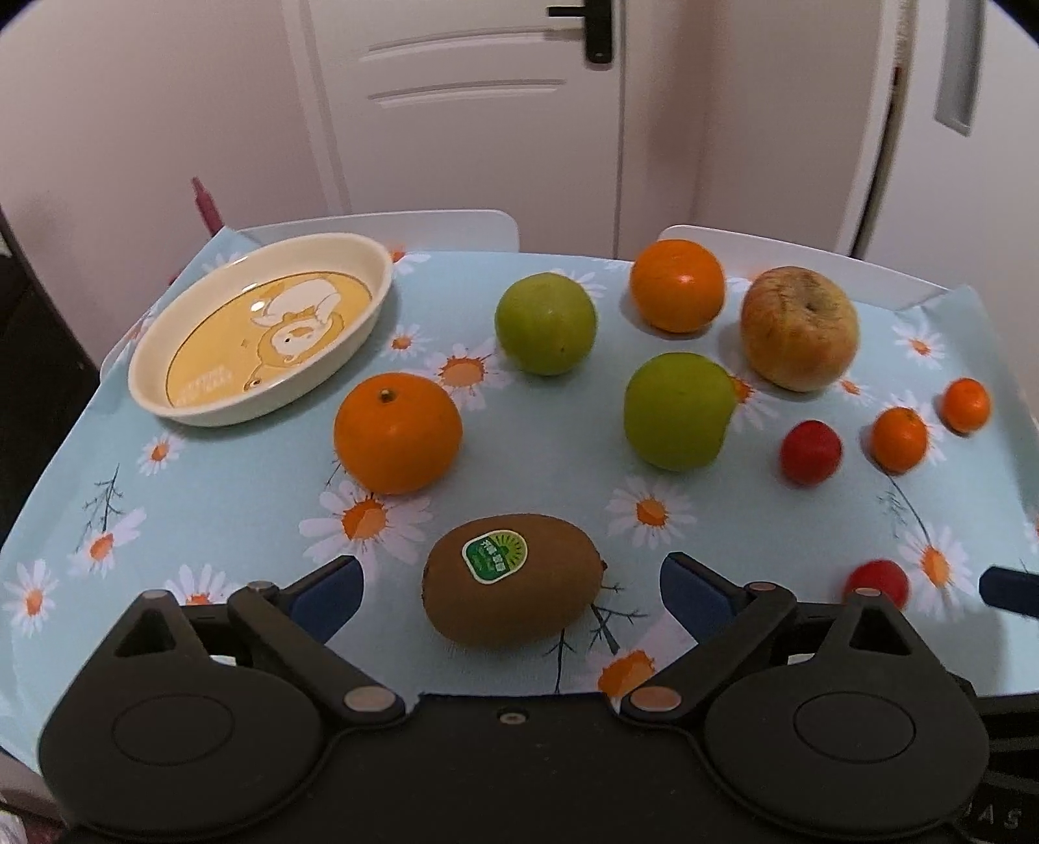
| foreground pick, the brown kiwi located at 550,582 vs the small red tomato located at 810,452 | brown kiwi |
